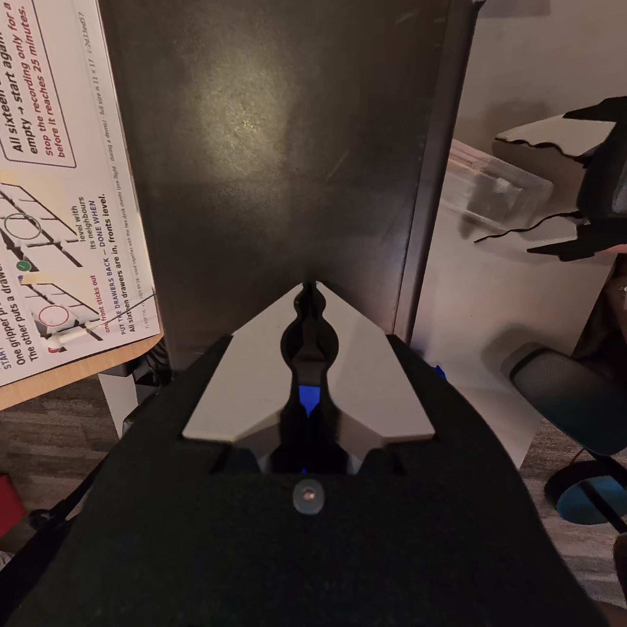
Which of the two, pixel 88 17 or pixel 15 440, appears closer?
pixel 88 17

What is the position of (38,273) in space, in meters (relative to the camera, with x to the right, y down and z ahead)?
(-0.193, -0.028, 0.185)

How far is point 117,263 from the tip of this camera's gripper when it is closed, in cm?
18.0

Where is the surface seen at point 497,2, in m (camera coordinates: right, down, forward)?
(0.179, -0.303, 0.257)

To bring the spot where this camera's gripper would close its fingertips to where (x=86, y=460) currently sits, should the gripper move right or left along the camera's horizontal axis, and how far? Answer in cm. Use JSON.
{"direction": "left", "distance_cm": 130.0}

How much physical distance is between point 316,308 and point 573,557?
2.59 metres

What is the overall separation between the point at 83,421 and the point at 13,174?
1.72 metres

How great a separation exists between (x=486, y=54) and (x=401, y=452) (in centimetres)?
39.9

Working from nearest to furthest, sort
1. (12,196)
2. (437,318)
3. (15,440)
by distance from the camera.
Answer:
(12,196) < (437,318) < (15,440)

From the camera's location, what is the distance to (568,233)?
0.23 metres

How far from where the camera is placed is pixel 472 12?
0.11 metres

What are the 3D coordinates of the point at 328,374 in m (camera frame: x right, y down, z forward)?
(0.004, 0.019, 0.080)

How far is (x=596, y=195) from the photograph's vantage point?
15.1 centimetres

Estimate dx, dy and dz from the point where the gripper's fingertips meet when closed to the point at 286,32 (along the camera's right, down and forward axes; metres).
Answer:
(-0.011, -0.104, -0.042)

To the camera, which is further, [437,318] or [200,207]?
[437,318]

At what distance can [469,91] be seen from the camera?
0.28 m

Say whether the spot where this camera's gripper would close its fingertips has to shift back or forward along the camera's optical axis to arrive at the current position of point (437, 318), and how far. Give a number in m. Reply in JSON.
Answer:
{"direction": "forward", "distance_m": 0.231}

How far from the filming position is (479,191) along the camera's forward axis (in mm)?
319

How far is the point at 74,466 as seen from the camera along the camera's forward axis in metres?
1.53

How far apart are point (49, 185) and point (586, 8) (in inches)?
19.53

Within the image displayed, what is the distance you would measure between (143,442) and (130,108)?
15.1 centimetres

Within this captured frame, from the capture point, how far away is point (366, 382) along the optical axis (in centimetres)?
7.8

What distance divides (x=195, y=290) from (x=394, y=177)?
127mm

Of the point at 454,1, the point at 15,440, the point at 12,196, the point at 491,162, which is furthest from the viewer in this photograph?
the point at 15,440

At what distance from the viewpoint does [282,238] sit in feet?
0.47

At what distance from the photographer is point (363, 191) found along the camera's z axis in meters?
0.13
